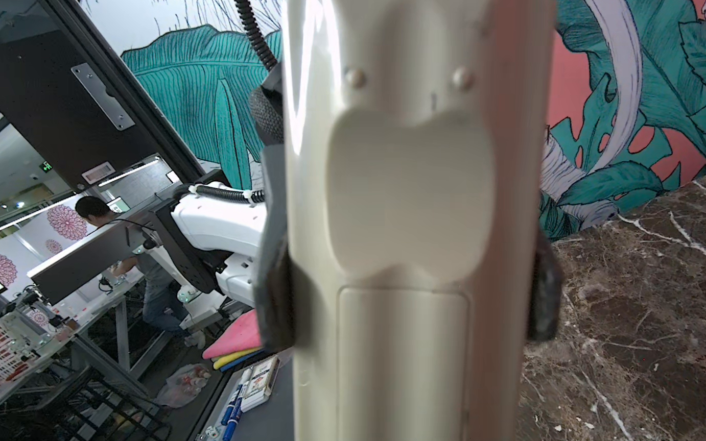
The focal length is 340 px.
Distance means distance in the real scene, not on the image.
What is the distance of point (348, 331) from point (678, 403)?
0.414 meters

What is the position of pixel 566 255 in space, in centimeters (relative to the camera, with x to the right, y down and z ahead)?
(36.0, 5.6, 53.7)

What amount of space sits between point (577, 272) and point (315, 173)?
56.6 centimetres

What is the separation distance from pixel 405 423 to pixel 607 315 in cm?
48.0

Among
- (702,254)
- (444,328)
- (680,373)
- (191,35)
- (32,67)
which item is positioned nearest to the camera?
(444,328)

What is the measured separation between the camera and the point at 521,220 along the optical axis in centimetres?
5.8

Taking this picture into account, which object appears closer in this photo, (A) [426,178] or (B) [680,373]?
(A) [426,178]

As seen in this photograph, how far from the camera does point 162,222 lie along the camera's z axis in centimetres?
40.9

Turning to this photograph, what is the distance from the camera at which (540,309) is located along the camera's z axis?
6.2 centimetres

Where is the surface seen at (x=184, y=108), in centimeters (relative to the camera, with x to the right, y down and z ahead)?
(-28.3, -17.4, 66.2)

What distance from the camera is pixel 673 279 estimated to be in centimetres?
38.9

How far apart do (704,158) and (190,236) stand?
817 millimetres

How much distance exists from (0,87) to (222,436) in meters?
0.647

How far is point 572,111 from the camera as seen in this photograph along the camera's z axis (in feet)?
1.829

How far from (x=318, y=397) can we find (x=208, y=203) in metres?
0.331

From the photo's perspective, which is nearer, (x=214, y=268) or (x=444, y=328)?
(x=444, y=328)

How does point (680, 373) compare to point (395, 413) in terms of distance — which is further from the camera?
point (680, 373)

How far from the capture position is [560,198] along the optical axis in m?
0.612

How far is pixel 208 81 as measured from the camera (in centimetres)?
63.9

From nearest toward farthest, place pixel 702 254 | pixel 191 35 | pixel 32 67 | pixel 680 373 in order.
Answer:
pixel 680 373
pixel 702 254
pixel 191 35
pixel 32 67

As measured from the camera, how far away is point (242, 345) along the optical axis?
84.3 cm

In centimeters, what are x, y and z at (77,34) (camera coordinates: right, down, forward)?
(-41.7, -26.3, 63.0)

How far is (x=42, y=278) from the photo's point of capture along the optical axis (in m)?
0.720
